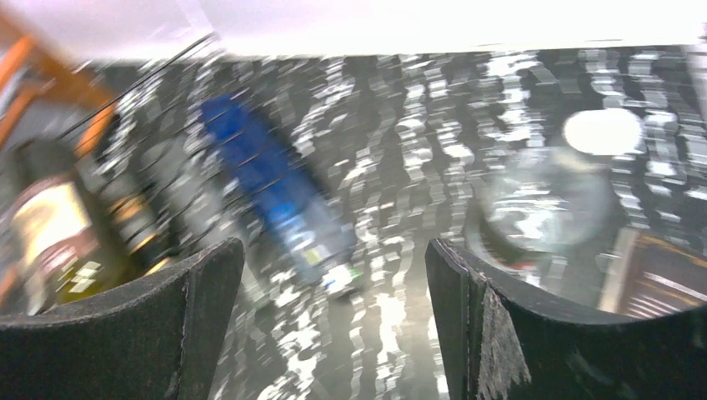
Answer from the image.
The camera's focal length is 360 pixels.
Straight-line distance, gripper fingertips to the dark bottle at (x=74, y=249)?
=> Roughly 28.2 centimeters
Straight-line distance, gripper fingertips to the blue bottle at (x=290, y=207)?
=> Roughly 30.0 centimeters
